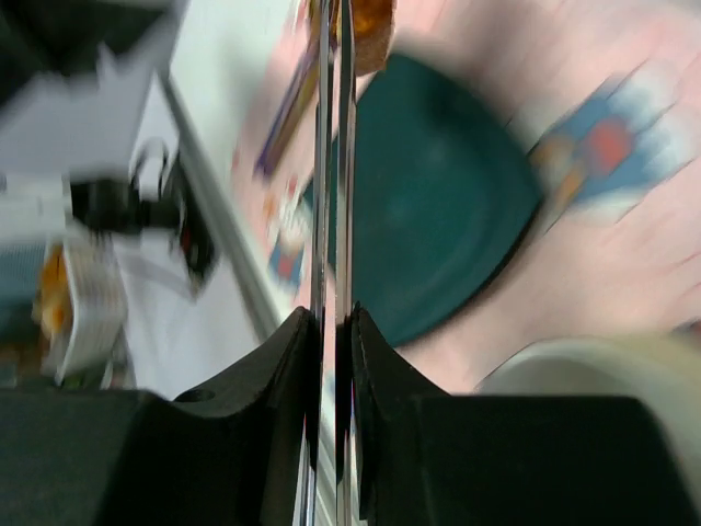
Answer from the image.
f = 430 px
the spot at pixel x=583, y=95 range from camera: 0.232 m
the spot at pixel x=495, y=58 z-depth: 0.269 m
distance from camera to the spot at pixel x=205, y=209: 0.584 m
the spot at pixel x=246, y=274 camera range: 0.514 m
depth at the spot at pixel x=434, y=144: 0.287 m
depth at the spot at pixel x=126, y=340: 0.903 m
